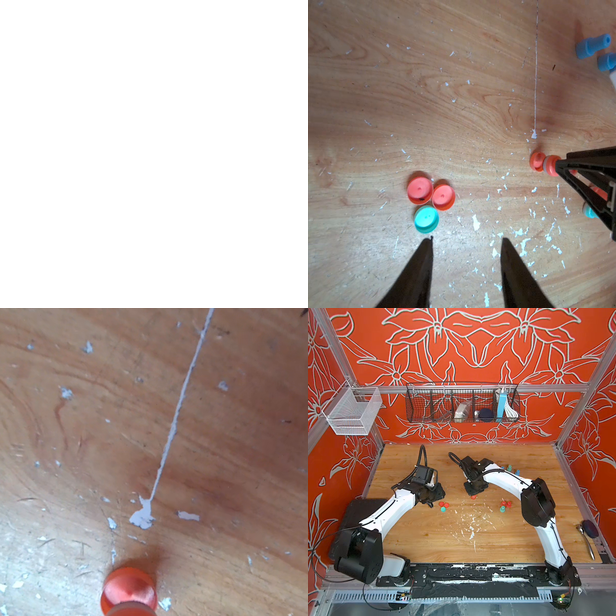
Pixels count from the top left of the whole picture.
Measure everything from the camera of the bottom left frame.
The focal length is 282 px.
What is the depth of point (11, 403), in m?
0.115
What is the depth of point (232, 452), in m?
0.120
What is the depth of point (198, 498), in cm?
12.5
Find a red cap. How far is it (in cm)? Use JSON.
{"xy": [127, 589], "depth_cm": 12.8}
